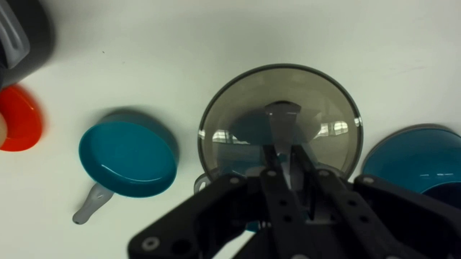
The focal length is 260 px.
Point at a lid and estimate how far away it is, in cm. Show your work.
Pixel: (282, 107)
Edges: (201, 122), (361, 120)
Apparent size = √((361 − 201)² + (122 − 120)²) = 160 px
Actual size ≈ 10.7 cm
Depth = focal length × actual size / apparent size = 260 × 10.7 / 160 = 17.4 cm
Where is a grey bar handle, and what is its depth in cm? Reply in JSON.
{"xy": [99, 194], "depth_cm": 34.5}
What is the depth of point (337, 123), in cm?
17.4
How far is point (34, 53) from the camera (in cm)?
23.8
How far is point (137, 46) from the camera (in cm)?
27.0
